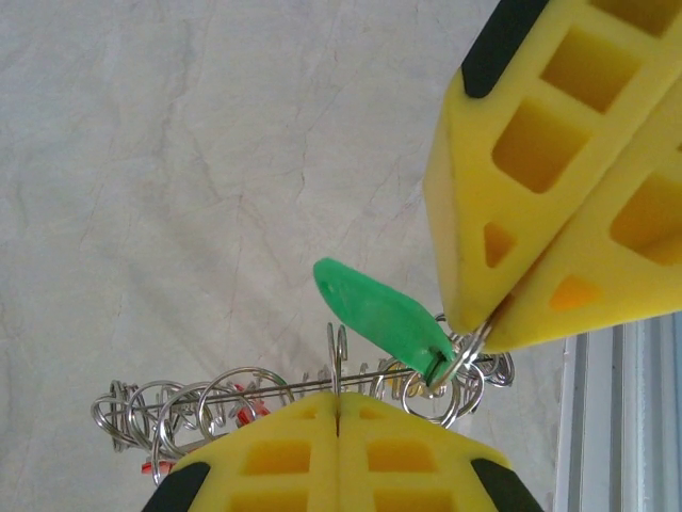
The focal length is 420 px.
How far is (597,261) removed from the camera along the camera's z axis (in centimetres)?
5.7

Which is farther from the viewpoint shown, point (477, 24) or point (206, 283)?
point (477, 24)

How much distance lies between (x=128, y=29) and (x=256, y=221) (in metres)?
0.237

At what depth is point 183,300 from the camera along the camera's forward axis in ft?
1.017

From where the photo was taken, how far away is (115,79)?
0.373 meters

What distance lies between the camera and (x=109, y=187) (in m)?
0.336

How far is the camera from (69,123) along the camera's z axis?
0.353 meters

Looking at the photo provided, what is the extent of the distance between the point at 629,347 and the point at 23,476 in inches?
17.37

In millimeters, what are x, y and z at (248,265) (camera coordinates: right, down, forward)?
(-67, 6, 324)

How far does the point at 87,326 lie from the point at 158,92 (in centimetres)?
21.2

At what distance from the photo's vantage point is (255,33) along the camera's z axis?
40.6cm

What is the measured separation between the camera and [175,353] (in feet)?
0.972

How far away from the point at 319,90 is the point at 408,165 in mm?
111

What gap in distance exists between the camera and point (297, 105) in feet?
1.249

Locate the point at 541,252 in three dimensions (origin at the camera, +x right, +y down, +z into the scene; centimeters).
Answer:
(3.0, -0.1, 6.0)

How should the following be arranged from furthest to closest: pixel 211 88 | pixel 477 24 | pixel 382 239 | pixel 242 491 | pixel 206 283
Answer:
1. pixel 477 24
2. pixel 211 88
3. pixel 382 239
4. pixel 206 283
5. pixel 242 491

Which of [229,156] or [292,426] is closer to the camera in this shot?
[292,426]
